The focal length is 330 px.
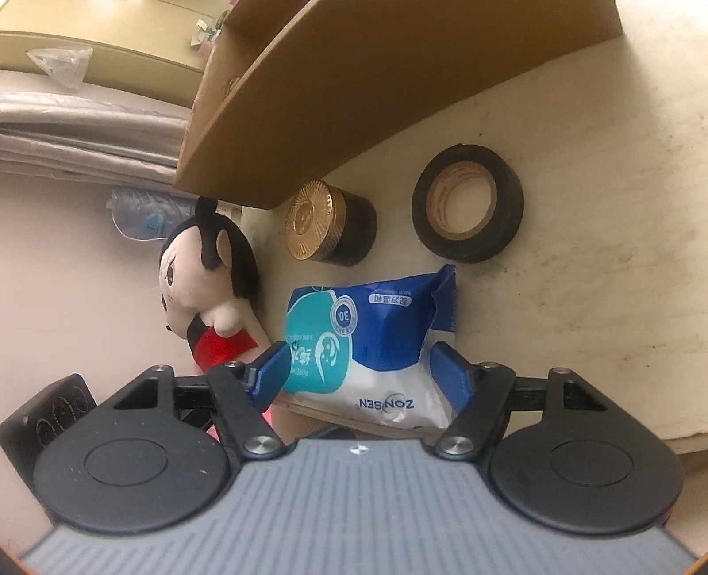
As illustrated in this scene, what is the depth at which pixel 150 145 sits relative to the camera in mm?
1008

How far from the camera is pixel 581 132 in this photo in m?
0.133

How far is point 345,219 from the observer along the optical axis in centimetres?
22.1

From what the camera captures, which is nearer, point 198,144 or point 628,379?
point 628,379

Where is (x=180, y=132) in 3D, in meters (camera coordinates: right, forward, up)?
(-0.689, 1.051, 0.572)

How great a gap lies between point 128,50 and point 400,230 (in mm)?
1479

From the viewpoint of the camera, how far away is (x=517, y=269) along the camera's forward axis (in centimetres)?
15.8

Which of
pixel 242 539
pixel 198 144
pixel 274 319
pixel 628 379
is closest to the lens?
pixel 242 539

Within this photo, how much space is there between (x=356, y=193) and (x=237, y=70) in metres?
0.298

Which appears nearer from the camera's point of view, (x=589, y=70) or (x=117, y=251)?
(x=589, y=70)

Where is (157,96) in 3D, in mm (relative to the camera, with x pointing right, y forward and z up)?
(-923, 1134, 845)

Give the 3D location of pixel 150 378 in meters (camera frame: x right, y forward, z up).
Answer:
(-0.059, 0.078, -0.027)

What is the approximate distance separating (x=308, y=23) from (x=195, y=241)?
9.28 inches

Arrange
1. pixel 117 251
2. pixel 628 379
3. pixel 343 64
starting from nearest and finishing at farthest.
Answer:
pixel 628 379, pixel 343 64, pixel 117 251

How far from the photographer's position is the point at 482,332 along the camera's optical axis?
0.169 m

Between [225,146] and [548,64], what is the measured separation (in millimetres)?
238

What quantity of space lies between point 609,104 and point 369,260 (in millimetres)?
189

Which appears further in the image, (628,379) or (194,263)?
(194,263)

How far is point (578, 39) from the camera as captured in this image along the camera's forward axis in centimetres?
11.9

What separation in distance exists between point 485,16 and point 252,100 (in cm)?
15.1

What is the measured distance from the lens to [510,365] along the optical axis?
0.503 feet

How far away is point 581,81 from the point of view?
129mm

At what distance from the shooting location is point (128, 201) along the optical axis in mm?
1088
